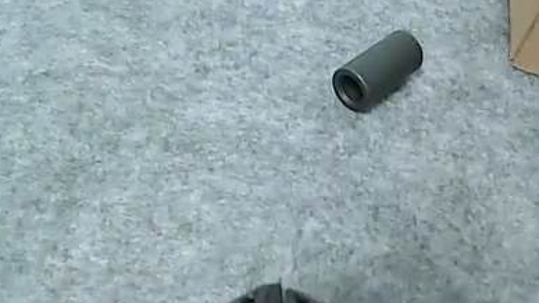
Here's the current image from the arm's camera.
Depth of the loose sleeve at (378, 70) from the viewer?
Approximately 0.190 m
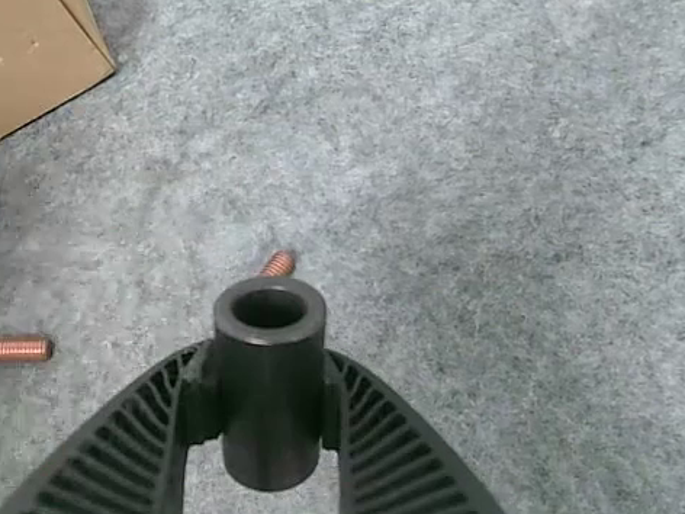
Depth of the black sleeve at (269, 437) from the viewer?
Approximately 0.120 m
